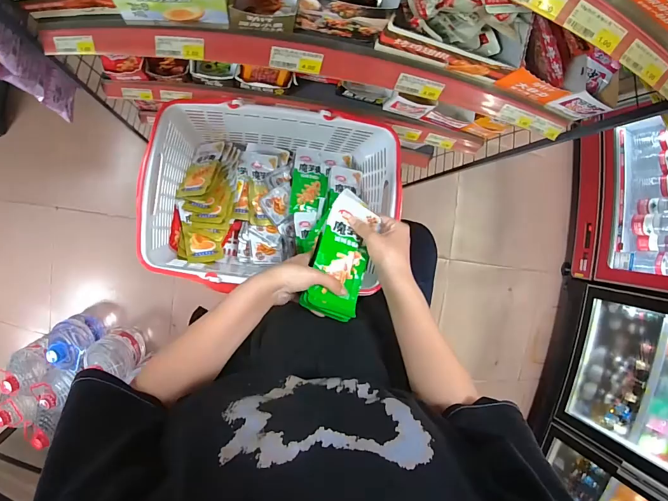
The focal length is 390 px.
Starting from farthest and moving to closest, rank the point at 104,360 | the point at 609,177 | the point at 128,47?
the point at 609,177, the point at 104,360, the point at 128,47

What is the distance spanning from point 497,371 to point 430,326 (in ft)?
4.738

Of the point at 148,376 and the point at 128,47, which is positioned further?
the point at 128,47

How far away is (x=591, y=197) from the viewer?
1511 millimetres

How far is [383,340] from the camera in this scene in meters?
0.534

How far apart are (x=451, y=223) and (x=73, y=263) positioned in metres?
1.471

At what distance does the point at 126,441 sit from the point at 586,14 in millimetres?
477

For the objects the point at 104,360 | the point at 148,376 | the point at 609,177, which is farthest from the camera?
the point at 609,177

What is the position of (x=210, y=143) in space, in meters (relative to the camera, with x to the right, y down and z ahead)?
(-0.269, -0.236, 0.809)

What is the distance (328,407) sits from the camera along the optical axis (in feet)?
1.014

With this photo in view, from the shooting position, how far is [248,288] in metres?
0.444

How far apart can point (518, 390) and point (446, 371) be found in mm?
1560

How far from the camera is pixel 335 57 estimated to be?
0.589 m

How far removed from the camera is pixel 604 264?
144.8 cm

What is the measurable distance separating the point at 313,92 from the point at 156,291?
985mm

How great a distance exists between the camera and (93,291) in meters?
1.281

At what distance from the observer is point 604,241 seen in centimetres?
145.8

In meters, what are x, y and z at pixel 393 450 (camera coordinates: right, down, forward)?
(0.048, 0.147, 0.261)

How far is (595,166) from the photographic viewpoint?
1478 mm

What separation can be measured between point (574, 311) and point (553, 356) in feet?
0.800

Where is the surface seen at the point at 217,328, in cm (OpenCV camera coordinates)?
(-12.3, 8.4, 40.3)
